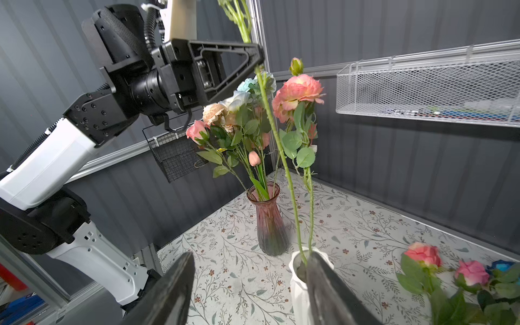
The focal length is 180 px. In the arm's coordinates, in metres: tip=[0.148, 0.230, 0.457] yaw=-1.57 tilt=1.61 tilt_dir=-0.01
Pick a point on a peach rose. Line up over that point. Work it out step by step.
Peach rose: pixel (298, 90)
Going straight down, the gripper lands: below the picture
Gap right in the picture ~ 0.092 m
Gap up in the picture ~ 0.243 m
Picture right, in the arm's axes = (cos(yaw), sin(yaw)) = (cos(-1.57), sin(-1.57)) = (0.001, -1.000)
Picture up, in the arm's axes = (-sin(yaw), cos(yaw)) = (1.000, 0.001)
Move = gap right * picture right + gap up * picture up = 0.092 * (0.001, -1.000) + 0.243 * (1.000, 0.001) = (0.243, -0.092) m
Target = tip + move = (0.148, 0.230) + (0.243, -0.092) = (0.391, 0.138) m
Length of the move = sqrt(0.243**2 + (-0.092)**2) = 0.260 m
Lined up before moving (within 0.02 m)? 0.260 >= 0.02, so no
